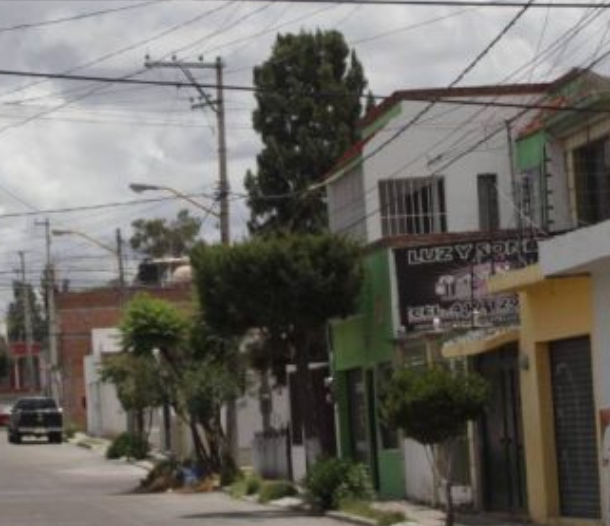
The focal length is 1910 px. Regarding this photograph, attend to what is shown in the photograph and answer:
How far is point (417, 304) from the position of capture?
36.5 metres

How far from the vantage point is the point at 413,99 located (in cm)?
4087

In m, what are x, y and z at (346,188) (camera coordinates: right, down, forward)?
(1.00, -1.78, 46.06)

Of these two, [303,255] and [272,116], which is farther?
[272,116]

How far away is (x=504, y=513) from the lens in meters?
31.6

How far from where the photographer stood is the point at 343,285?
125 feet

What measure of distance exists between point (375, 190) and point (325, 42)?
2264 cm

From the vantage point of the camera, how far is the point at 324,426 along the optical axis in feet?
145

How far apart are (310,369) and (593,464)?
1743 cm

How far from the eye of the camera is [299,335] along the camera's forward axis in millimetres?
39209

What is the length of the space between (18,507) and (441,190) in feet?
38.2

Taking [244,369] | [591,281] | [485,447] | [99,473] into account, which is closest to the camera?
[591,281]

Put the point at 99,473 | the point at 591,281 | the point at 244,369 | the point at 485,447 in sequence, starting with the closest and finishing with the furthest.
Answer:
the point at 591,281
the point at 485,447
the point at 244,369
the point at 99,473

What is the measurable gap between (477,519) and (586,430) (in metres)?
4.24

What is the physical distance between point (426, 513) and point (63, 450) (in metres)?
44.5

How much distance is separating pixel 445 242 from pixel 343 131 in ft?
91.5

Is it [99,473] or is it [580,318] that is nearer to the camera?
[580,318]

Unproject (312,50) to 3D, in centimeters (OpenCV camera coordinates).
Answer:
(25, -723, 6512)

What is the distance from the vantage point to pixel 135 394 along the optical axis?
161ft

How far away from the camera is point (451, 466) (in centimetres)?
3424

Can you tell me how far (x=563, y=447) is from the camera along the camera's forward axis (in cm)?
2838

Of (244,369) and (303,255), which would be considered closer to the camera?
(303,255)

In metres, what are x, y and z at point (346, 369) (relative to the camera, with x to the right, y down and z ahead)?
(0.92, 2.34, 41.91)
